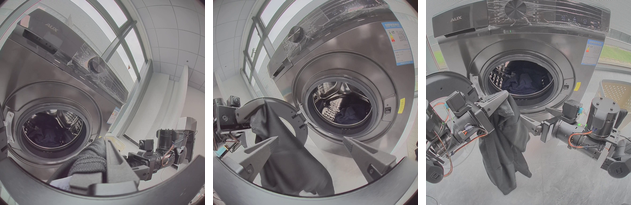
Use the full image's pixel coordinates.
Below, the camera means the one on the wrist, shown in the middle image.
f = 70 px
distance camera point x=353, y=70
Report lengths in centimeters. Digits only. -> 17.1
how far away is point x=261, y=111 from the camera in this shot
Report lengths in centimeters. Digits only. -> 9.9
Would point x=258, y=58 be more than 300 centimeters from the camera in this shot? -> no
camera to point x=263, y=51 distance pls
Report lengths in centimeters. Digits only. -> 119.4
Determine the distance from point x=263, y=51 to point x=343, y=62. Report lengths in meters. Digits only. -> 2.087
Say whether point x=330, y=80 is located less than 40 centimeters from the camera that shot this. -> yes
